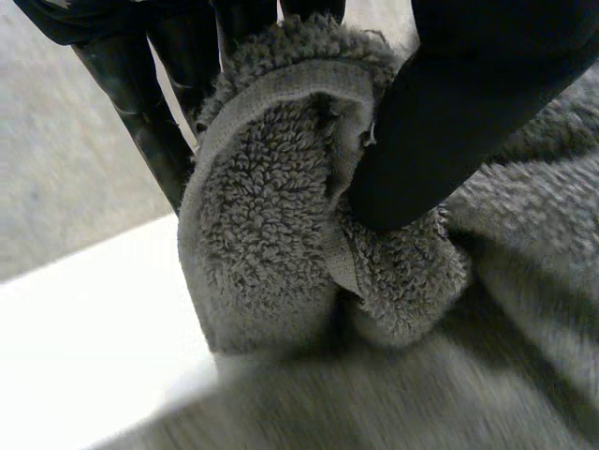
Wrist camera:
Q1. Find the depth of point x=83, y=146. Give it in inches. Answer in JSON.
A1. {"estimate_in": 21.4}

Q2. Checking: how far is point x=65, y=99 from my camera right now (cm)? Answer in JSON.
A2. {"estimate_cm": 52.2}

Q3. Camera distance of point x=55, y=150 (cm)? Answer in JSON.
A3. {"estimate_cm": 52.7}

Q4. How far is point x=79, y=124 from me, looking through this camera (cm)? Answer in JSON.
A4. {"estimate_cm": 53.5}

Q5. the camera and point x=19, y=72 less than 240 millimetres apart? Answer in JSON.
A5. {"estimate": false}

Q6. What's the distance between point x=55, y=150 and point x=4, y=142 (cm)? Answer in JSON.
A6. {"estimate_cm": 5.9}

